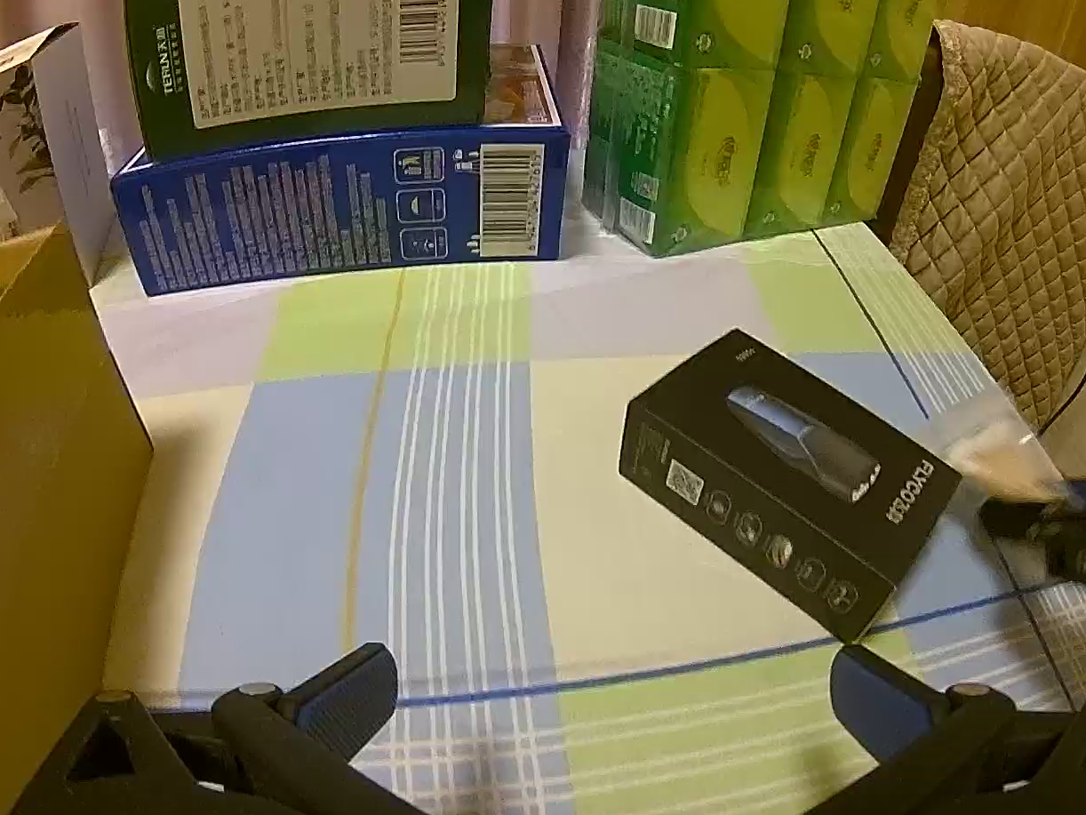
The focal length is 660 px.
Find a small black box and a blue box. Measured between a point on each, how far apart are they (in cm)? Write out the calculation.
Small black box: pixel (802, 485), depth ≈ 24.3 cm
Blue box: pixel (433, 193), depth ≈ 34.4 cm
Offset in the image plane ≈ 24.3 cm
Depth offset = 34.4 - 24.3 = 10.1 cm
Straight-line distance = √(offset in the image plane² + depth offset²) = √(24.3² + 10.1²) = 26.3 cm
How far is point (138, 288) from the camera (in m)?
0.34
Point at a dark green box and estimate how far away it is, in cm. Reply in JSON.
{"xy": [294, 32], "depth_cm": 24.9}
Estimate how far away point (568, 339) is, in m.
0.35
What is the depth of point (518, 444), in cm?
29.9
